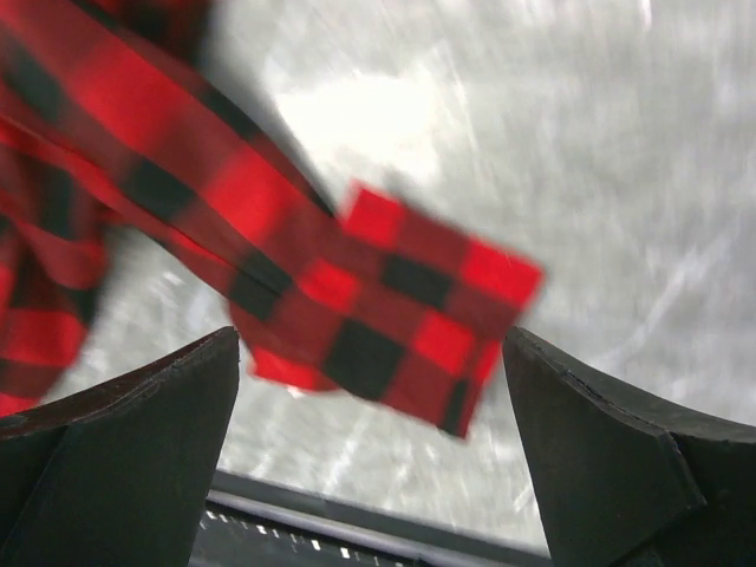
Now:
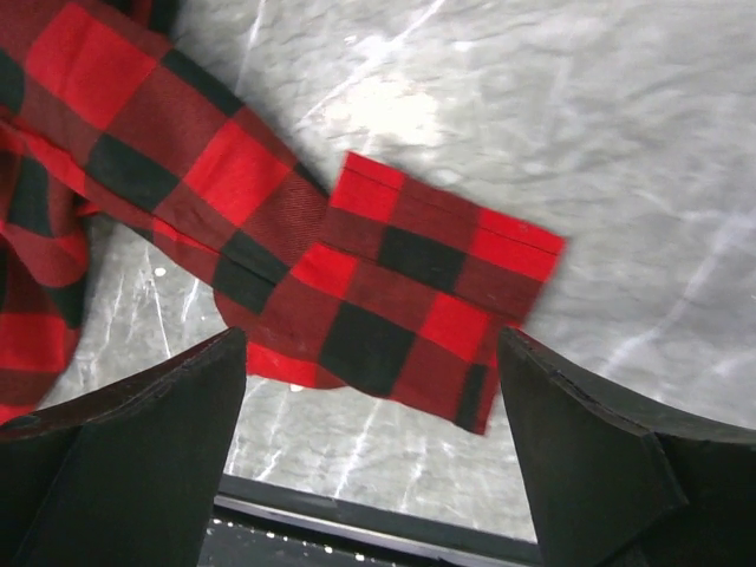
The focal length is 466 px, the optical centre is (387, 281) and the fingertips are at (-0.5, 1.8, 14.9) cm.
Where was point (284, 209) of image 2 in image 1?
[292, 228]
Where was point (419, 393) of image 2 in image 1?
[409, 400]
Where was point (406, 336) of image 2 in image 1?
[399, 348]
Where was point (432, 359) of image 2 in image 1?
[421, 370]
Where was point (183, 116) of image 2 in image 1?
[208, 140]
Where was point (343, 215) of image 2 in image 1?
[347, 237]
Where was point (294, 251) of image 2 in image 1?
[300, 266]
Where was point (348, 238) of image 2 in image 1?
[350, 257]
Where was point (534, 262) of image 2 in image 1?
[515, 287]
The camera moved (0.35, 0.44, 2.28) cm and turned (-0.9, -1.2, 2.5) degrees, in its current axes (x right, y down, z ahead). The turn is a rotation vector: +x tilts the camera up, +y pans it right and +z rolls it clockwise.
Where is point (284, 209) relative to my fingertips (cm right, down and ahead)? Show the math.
Match in image 1: (292, 228)
Lens distortion: small
With the camera's turn undone = (292, 228) rotated by (0.9, 1.2, -2.5) degrees = (300, 225)
Parallax in x = 300 - 284 = 16 px
Pixels from centre = 300 - 387 = -87 px
Depth = (focal length * move right - pixels from centre * move ahead) / parallax = (466 * 0.35 - (-87) * 2.28) / 16 = (163.1 - (-198.36)) / 16 = 361.46 / 16 = 22.6 cm
Right of the camera = (x - centre x) * depth / focal length = (284 - 387) * 22.6 / 466 = -5.0 cm
Down from the camera = (y - centre y) * depth / focal length = (209 - 281) * 22.6 / 466 = -3.5 cm
Offset = (right, down, depth) - fingertips = (-5.0, -3.5, 22.6) - (-0.5, 1.8, 14.9) = (-4.5, -5.3, 7.7) cm
Would the fingertips close on that exact spot? no
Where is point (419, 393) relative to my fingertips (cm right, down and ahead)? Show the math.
Match in image 1: (409, 400)
Lens distortion: small
With the camera's turn undone = (409, 400) rotated by (0.9, 1.2, -2.5) degrees = (424, 391)
Parallax in x = 424 - 419 = 5 px, too small to triangulate
Depth ≈ 21.5 cm
Right of the camera = (x - centre x) * depth / focal length = (419 - 387) * 21.5 / 466 = 1.5 cm
Down from the camera = (y - centre y) * depth / focal length = (393 - 281) * 21.5 / 466 = 5.2 cm
Offset = (right, down, depth) - fingertips = (1.5, 5.2, 21.5) - (-0.5, 1.8, 14.9) = (2.0, 3.4, 6.6) cm
Would the fingertips close on that exact spot? no
